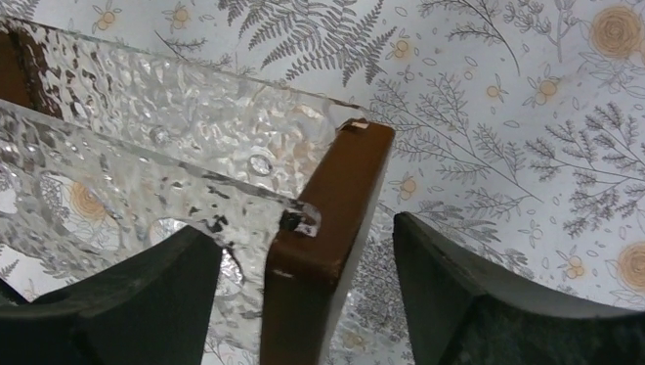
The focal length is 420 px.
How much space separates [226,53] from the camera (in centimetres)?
33.6

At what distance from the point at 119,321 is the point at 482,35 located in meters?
0.335

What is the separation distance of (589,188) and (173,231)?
0.329m

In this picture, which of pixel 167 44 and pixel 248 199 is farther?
pixel 167 44

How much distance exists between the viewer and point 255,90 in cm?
15.4

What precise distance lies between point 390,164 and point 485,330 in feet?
0.886

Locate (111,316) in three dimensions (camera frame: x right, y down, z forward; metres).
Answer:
(-0.034, 0.021, 0.067)

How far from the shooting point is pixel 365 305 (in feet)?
1.138

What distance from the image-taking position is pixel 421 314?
11.3 centimetres

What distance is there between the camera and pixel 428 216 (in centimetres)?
34.1

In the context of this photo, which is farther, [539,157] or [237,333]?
[539,157]

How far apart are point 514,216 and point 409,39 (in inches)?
6.40

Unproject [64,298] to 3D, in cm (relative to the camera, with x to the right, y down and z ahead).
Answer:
(-4.5, 2.0, 7.2)

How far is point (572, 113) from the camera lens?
33.2cm

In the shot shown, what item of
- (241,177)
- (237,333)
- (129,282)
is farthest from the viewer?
(241,177)

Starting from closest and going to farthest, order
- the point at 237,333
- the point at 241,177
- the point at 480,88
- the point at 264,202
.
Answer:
the point at 264,202
the point at 237,333
the point at 241,177
the point at 480,88

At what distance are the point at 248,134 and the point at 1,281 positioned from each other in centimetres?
33.0

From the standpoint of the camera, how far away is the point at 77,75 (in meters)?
0.173

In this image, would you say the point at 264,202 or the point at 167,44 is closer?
the point at 264,202

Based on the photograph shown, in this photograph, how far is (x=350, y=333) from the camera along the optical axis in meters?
0.349

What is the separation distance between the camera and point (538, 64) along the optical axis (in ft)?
1.083

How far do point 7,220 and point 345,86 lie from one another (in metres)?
0.242

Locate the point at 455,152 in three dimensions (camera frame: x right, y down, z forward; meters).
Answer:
(0.105, -0.024, 0.337)
